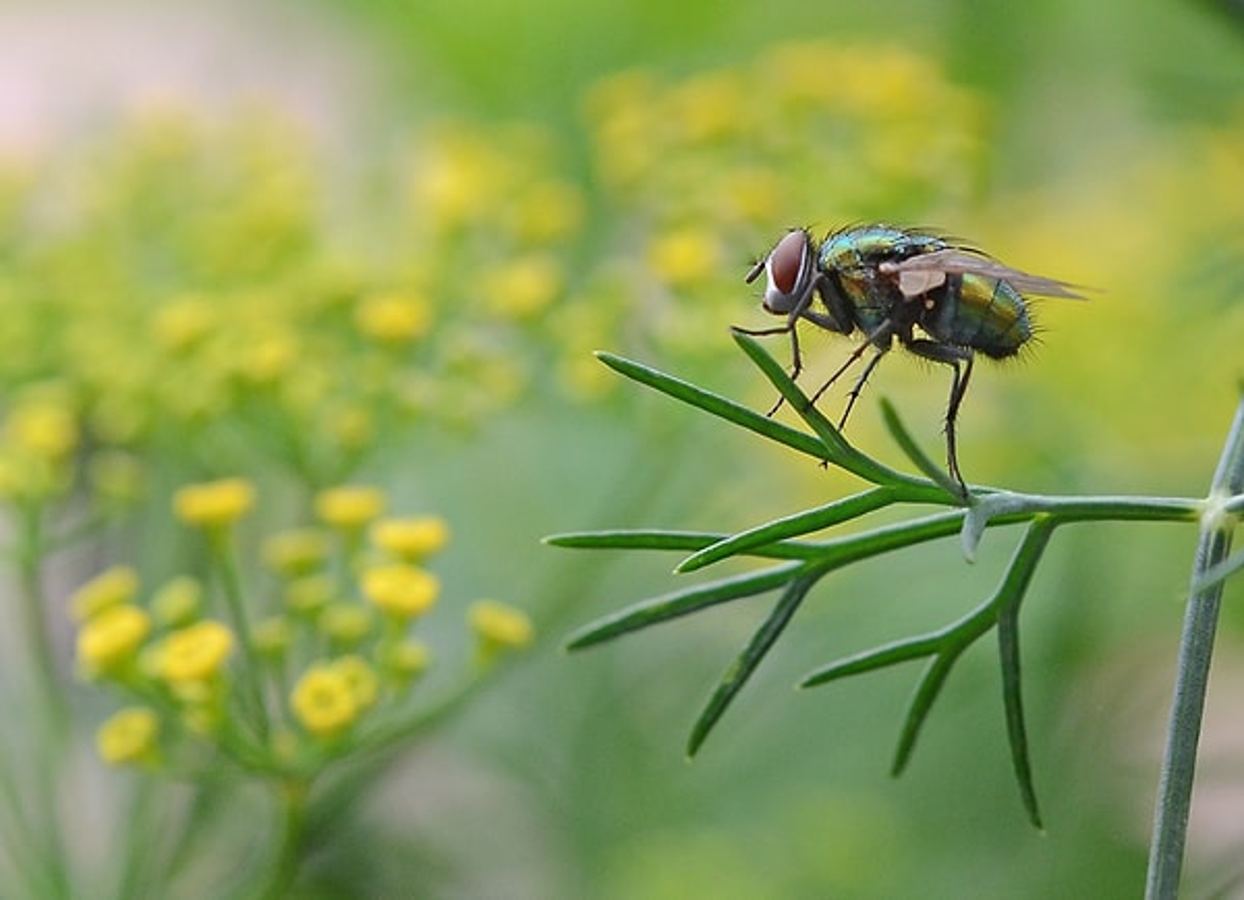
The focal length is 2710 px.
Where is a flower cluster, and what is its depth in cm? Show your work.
Pixel: (278, 637)
Endpoints: (83, 675), (519, 612)
Apparent span = √((519 − 83)² + (675 − 612)²) = 441 px
True span ≈ 1.5 cm
Distance from the camera = focal length × true span ÷ apparent span = 2710 × 1.5 ÷ 441 = 9.2 cm
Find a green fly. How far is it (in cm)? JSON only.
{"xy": [900, 303], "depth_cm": 8.2}
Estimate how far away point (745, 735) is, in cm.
12.4
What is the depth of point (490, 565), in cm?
12.8
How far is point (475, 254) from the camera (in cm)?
11.7
